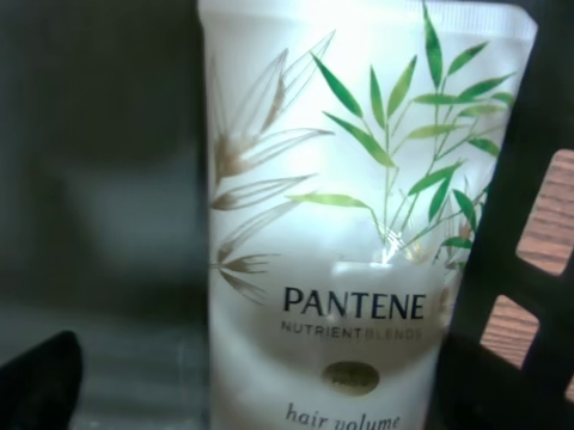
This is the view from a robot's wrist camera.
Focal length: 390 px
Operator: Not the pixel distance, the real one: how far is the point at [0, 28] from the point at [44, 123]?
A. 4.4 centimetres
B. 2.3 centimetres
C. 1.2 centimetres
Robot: B.
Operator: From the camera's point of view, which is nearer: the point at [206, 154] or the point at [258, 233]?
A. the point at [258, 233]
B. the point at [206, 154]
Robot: A.
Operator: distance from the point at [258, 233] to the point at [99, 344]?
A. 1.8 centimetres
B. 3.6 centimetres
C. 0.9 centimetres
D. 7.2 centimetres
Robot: D.
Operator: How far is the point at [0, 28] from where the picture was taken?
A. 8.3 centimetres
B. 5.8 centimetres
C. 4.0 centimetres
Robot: A.
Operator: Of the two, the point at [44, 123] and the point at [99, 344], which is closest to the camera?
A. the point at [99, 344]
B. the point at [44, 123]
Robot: B.
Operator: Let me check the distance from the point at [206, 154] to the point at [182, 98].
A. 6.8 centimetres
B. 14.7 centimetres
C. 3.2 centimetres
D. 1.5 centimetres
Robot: D.
